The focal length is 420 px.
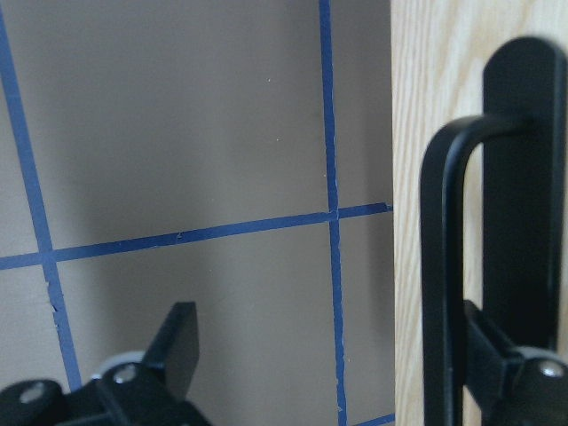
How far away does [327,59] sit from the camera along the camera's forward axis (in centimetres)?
35.3

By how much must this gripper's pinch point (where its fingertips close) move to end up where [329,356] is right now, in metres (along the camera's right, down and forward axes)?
(0.027, 0.106, 0.257)

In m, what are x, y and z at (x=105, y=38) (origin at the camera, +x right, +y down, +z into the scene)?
(-0.136, -0.127, 0.303)

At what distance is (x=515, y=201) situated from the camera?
0.471 feet

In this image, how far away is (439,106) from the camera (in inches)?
7.34

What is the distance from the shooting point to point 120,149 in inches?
12.67

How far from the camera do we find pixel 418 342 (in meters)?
0.226

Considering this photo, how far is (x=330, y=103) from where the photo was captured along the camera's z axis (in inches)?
14.25

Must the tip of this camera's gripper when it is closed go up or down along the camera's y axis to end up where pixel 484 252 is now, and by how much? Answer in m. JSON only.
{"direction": "up", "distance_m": 0.023}

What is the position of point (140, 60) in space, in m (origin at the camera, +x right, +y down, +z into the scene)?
(-0.114, -0.114, 0.313)

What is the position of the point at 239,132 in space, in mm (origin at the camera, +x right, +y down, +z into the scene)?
(-43, -66, 345)

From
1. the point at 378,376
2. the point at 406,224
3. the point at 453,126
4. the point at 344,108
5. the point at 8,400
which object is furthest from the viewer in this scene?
the point at 378,376

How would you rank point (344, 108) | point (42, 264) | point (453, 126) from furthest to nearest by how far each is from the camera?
point (344, 108)
point (42, 264)
point (453, 126)

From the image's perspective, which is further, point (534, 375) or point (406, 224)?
point (406, 224)

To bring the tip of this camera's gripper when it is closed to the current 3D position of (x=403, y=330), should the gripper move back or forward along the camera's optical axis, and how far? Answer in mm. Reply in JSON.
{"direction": "forward", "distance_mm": 78}

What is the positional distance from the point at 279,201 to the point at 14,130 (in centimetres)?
20.7

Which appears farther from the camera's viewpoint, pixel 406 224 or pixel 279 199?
pixel 279 199

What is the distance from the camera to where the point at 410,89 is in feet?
0.668

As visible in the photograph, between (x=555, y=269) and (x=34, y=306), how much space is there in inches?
13.87

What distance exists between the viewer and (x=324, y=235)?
38.7cm

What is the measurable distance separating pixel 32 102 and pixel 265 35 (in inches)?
7.15

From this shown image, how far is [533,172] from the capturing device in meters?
0.136

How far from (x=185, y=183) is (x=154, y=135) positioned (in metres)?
0.045

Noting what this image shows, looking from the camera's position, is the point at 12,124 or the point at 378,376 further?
the point at 378,376

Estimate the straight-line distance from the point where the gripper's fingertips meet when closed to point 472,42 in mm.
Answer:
122

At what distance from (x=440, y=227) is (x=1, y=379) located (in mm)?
371

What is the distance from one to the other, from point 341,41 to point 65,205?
260 millimetres
